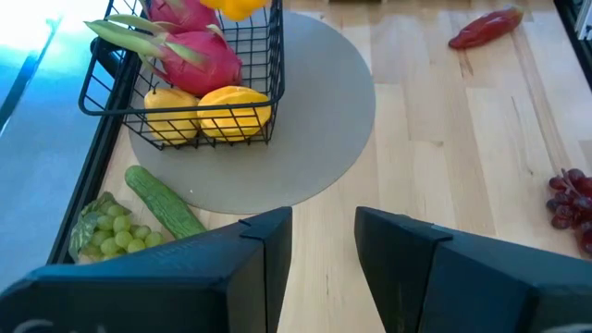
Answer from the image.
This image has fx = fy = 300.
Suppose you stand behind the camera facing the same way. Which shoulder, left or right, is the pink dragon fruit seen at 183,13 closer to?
left

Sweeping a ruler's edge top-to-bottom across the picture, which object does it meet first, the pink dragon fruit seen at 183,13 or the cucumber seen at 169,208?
the pink dragon fruit

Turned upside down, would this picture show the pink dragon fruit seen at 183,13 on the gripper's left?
no

